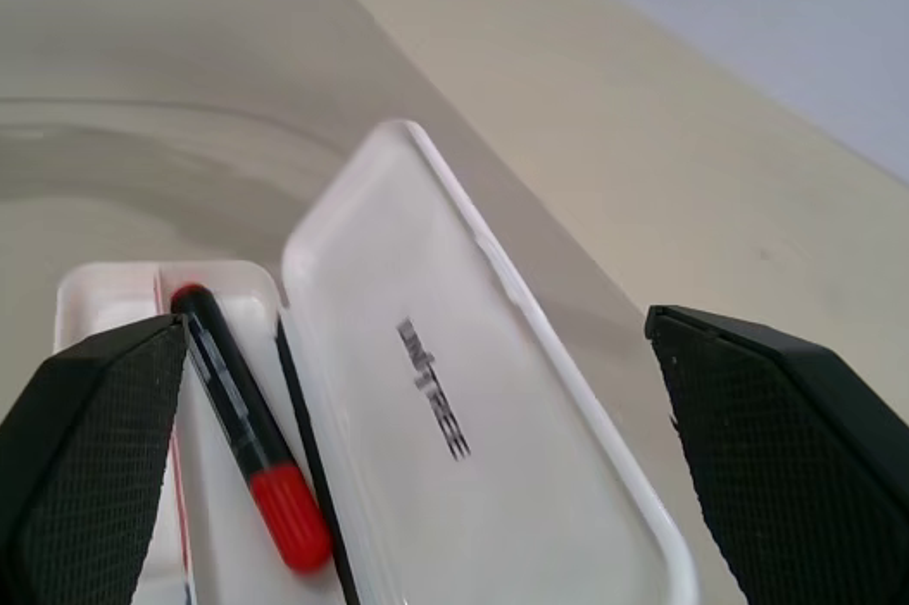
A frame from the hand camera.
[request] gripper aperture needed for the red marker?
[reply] 0.018 metres.
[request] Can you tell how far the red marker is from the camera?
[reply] 0.231 metres.
